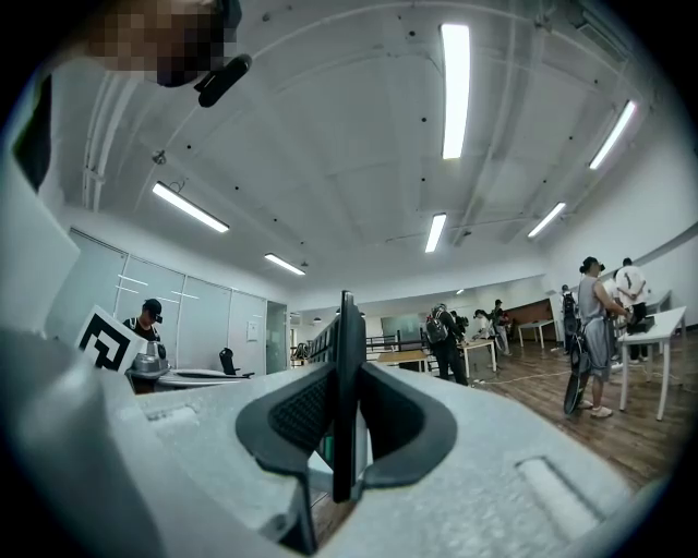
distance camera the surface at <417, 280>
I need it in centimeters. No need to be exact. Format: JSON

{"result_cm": 425}

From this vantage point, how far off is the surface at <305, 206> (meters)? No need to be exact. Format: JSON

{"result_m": 2.96}

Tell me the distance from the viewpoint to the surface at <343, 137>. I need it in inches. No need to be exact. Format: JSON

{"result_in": 70}

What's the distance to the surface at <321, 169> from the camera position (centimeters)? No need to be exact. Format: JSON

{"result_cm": 222}

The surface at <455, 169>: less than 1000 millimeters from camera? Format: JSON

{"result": false}

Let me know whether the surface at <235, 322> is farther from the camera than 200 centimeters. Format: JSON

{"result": true}

